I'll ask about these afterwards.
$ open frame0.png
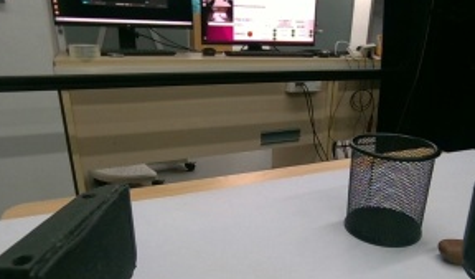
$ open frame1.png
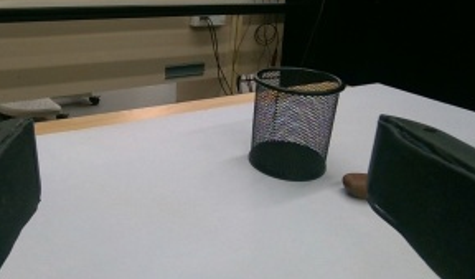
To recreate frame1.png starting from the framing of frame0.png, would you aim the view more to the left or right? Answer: Right
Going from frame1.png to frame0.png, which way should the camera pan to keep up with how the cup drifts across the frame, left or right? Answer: Right
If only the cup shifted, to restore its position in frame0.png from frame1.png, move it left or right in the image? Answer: Right
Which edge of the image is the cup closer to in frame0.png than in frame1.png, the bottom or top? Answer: Bottom
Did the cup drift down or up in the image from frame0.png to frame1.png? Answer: Up
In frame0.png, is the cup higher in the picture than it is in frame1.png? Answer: No
